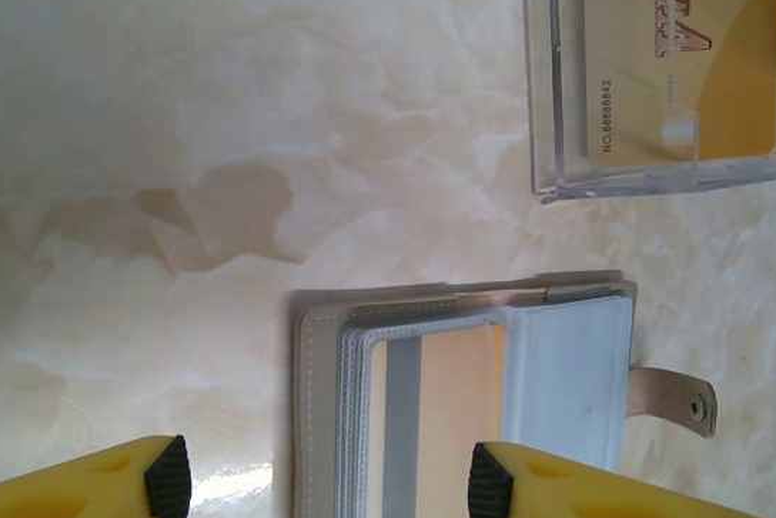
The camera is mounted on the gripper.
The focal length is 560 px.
Query: In the end effector's frame, what displacement reaches the gold card at (726, 29)? [m] Roughly is fine.
Result: right: 0.13 metres; up: 0.06 metres; forward: 0.13 metres
